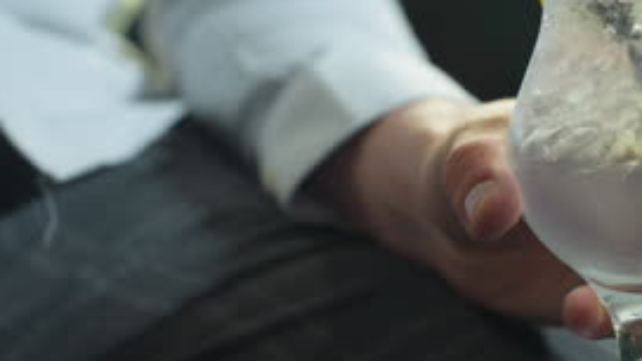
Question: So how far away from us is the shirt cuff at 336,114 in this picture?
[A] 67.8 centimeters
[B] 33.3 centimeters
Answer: A

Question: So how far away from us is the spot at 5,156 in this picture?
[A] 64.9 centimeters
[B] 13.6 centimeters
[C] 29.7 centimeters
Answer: A

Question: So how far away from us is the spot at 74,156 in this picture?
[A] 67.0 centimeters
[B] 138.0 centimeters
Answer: A

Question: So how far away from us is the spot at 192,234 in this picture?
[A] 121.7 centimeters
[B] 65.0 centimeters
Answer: B

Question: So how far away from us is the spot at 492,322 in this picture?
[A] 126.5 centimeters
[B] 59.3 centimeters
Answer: B

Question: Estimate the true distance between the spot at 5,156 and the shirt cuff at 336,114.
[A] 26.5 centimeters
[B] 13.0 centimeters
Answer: B

